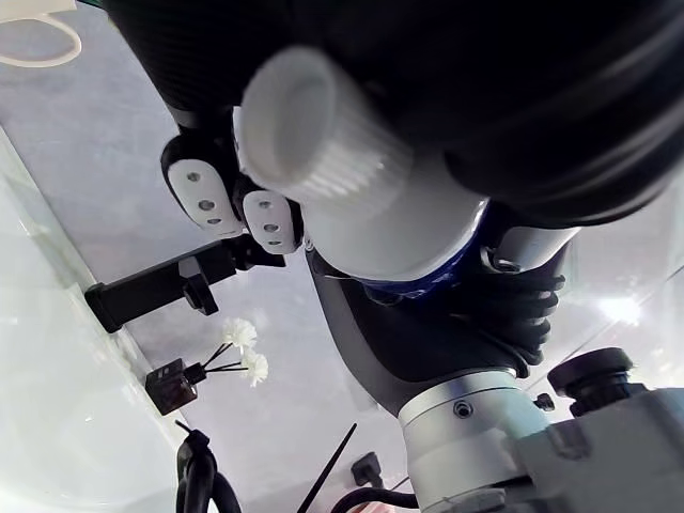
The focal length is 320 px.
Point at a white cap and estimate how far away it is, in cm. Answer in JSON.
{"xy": [320, 128], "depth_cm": 5.7}
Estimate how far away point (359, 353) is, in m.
0.153
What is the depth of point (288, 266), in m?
0.499
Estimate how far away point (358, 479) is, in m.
0.633
